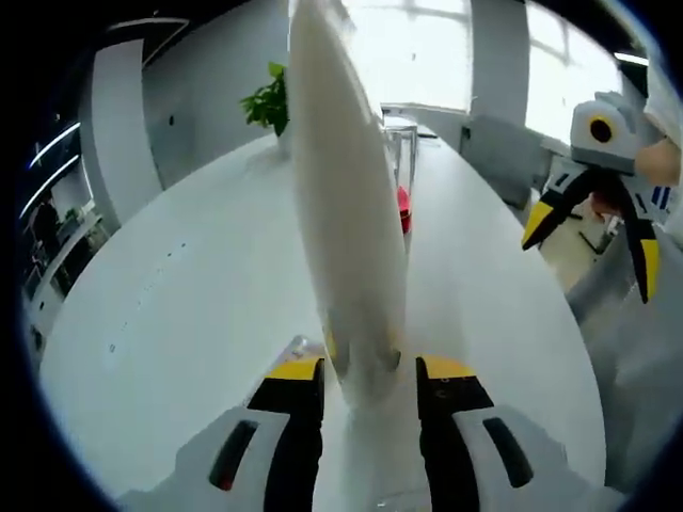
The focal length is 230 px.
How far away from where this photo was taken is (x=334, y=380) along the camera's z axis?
0.525 ft

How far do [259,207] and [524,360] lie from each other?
1.523 feet

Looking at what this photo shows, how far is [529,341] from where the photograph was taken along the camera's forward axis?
0.17 m

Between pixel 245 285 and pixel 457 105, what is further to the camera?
pixel 457 105

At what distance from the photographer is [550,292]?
212 mm

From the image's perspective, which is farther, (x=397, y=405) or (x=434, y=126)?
(x=434, y=126)

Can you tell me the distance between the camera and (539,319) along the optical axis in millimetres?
187

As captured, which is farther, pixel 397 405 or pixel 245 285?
pixel 245 285

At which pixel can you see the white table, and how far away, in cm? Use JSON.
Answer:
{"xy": [192, 308], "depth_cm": 20.9}

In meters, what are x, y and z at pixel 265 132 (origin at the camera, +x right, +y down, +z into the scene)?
(-1.014, -1.350, 1.906)

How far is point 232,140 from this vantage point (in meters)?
1.92

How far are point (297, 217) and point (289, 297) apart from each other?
6.75 inches

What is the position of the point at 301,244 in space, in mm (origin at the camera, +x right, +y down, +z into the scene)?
(-82, -24, 295)

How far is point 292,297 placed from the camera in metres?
0.23

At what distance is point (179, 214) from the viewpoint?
41.7 centimetres

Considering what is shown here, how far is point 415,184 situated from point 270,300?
0.37m

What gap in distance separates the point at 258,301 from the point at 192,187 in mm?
674

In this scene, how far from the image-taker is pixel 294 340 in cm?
15.7
